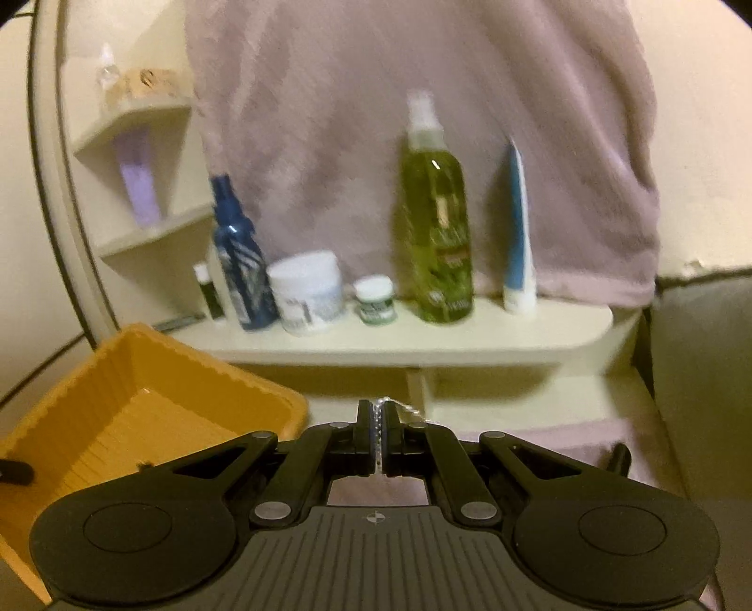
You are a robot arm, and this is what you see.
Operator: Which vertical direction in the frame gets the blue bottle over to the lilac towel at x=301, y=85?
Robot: up
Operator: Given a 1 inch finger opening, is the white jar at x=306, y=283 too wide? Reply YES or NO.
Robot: YES
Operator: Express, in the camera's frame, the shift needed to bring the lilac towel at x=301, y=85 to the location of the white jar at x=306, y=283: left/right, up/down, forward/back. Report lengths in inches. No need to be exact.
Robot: right 0 inches, down 7 inches and forward 1 inch
